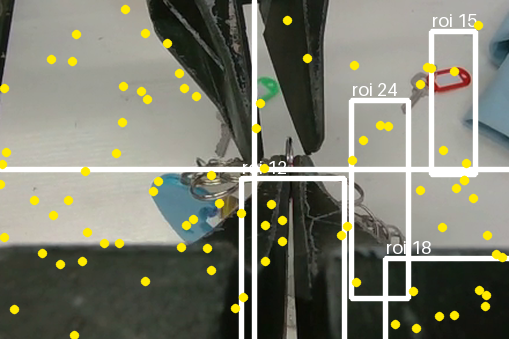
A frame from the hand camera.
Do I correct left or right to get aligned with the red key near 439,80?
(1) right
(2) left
(1) right
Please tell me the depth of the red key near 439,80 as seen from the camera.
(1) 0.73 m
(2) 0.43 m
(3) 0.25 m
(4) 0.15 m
(2) 0.43 m
